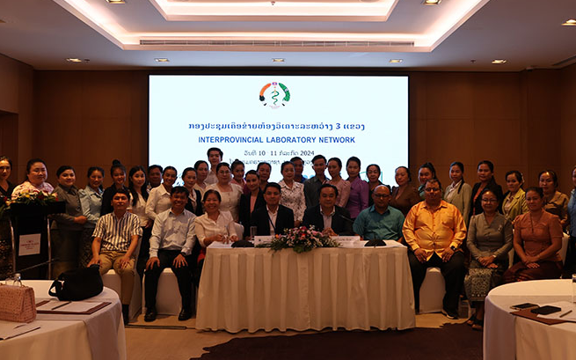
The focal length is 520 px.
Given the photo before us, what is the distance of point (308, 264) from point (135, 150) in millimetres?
5120

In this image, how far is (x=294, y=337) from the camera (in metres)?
4.37

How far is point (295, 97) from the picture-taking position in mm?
8365

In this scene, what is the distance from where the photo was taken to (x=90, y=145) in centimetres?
867

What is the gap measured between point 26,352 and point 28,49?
6.05 meters

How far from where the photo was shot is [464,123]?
8.60 metres

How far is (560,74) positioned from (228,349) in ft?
23.3

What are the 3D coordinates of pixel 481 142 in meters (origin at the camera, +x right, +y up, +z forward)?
(3.25, 0.64, 8.59)

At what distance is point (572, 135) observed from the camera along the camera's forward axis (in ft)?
26.3

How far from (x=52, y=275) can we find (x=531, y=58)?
22.7 ft

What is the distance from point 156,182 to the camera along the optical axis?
21.2 feet

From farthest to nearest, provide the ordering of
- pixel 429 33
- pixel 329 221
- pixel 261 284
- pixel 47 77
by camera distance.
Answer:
pixel 47 77 → pixel 429 33 → pixel 329 221 → pixel 261 284

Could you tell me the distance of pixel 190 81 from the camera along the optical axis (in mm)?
8361

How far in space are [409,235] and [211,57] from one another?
4.10 m

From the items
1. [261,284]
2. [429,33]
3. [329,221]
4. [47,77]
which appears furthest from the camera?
[47,77]

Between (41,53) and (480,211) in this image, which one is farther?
(41,53)

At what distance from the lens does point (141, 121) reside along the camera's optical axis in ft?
28.3

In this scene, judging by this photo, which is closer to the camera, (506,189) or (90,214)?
(90,214)

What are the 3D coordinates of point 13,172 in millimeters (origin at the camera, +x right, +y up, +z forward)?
(-4227, 113, 8176)

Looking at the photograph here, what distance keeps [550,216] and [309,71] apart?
15.6 feet

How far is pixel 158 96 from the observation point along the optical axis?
27.5 feet

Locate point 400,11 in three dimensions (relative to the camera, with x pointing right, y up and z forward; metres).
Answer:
(1.32, 1.98, 5.99)

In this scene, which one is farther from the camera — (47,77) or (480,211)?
(47,77)
